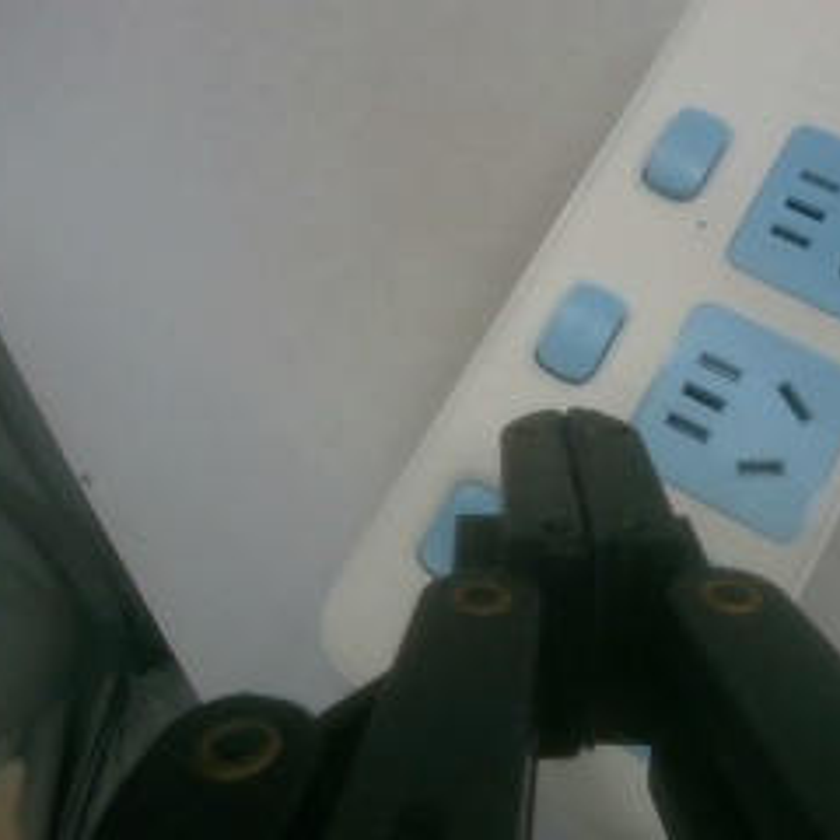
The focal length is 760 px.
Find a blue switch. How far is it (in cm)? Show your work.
Pixel: (691, 148)
Edge pixels: (658, 138), (713, 170)
Size in pixels = sqrt((713 - 658)^2 + (170 - 138)^2) = 64 px
Actual size ≈ 1.2 cm
Distance = focal length * actual size / size in pixels = 760 * 1.2 / 64 = 14.2 cm
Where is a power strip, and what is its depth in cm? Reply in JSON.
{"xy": [722, 309], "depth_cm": 13.9}
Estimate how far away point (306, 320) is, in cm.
17.7
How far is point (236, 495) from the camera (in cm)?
16.9
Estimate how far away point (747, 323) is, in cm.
13.8
